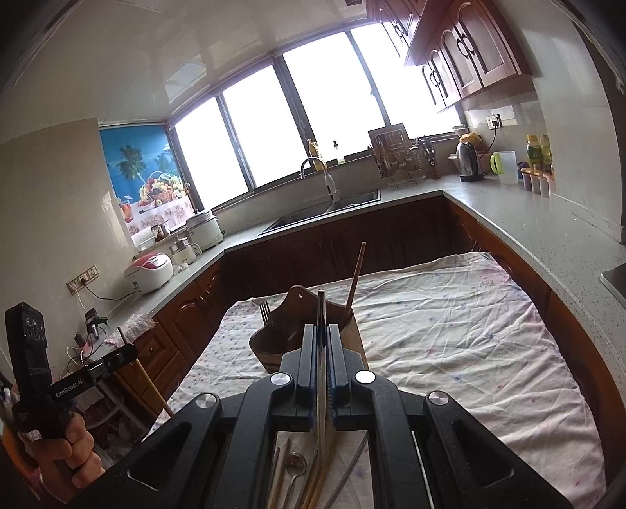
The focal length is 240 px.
the spot at pixel (144, 329) / the spoon @ (295, 464) distance = 3 feet.
the spot at pixel (332, 466) / the spot at pixel (227, 190) distance = 8 feet.
the spot at pixel (232, 177) / the spot at pixel (450, 151) distance = 6 feet.
the spot at pixel (310, 118) / the spot at pixel (181, 197) distance = 5 feet.
